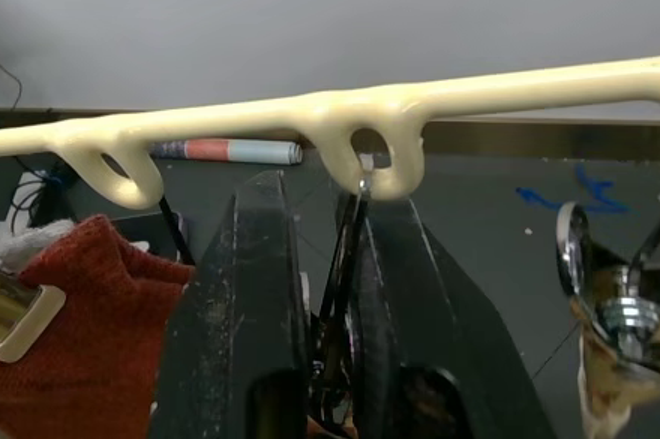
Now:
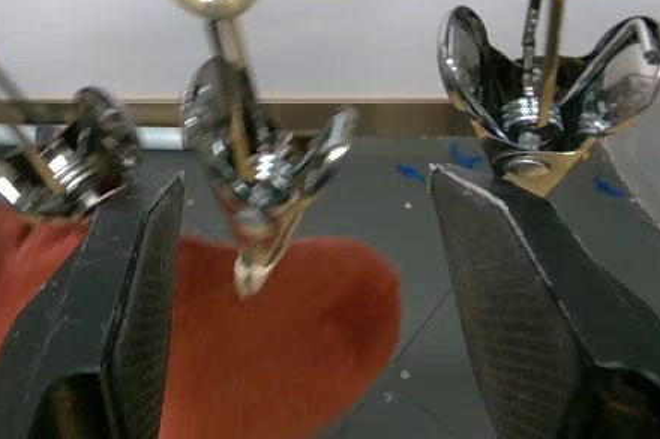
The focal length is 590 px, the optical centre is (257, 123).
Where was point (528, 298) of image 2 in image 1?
on the gripper
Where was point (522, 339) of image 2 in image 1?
on the gripper
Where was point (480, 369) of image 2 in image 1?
on the gripper
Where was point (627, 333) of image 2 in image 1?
on the gripper
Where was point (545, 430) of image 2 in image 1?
on the gripper
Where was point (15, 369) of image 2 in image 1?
on the gripper
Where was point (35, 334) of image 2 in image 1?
on the gripper
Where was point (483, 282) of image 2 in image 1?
on the gripper
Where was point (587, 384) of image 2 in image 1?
on the gripper
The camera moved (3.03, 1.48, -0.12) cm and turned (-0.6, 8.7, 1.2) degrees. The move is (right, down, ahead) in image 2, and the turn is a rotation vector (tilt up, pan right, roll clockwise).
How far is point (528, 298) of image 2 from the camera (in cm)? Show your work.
Match in image 1: it moves with the camera, so can't triangulate
Depth by eye ≈ 7.0 cm
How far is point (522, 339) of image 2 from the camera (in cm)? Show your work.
Match in image 1: it moves with the camera, so can't triangulate
Depth by eye ≈ 7.1 cm
